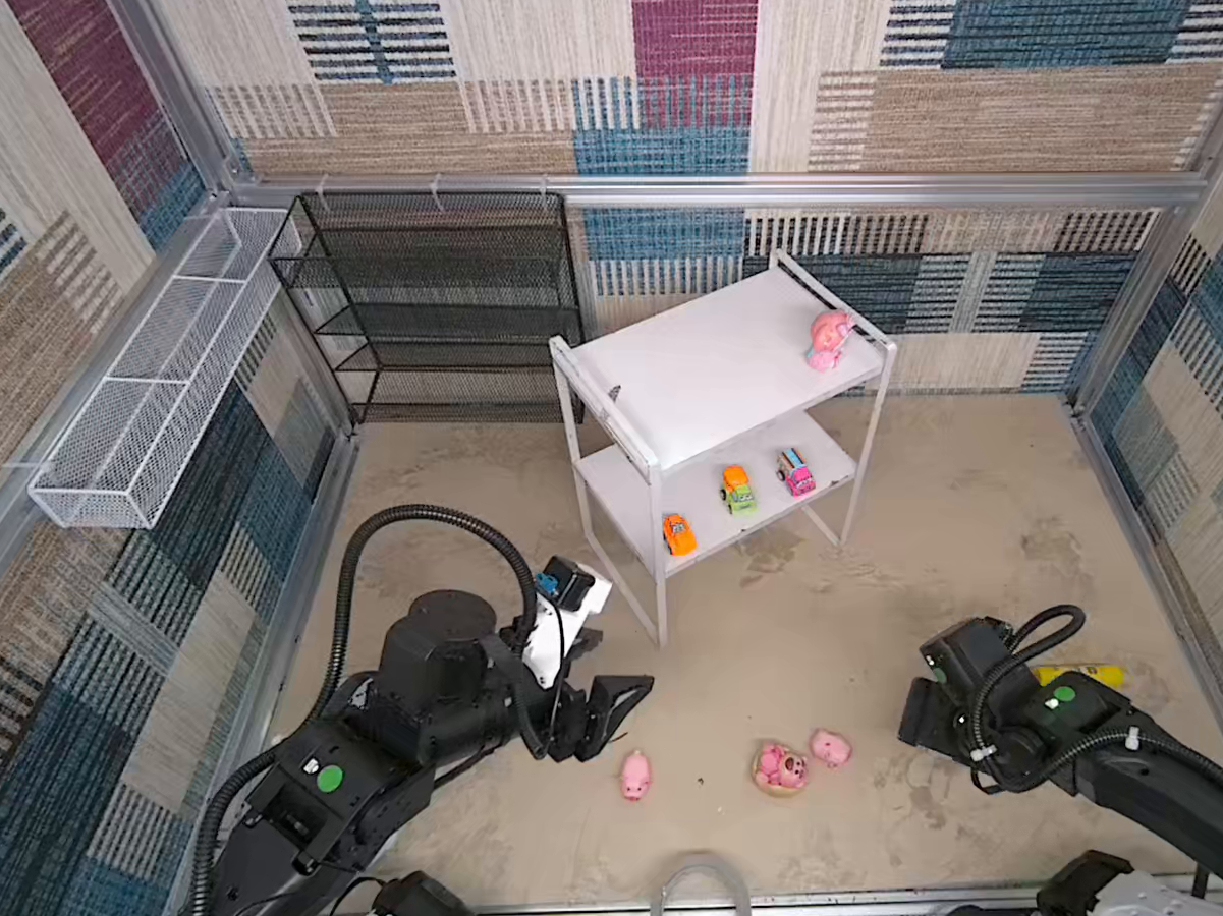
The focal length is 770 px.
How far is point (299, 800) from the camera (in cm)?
45.9
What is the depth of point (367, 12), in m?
0.81
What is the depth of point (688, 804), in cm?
85.4
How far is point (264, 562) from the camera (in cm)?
104.0
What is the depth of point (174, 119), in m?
0.87
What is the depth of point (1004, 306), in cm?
114.7
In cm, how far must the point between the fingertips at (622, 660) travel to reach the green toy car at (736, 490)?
27.6
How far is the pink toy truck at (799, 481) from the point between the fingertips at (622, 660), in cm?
32.9
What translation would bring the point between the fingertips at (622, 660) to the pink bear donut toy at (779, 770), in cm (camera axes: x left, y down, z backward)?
-15.7, 15.8, -16.1
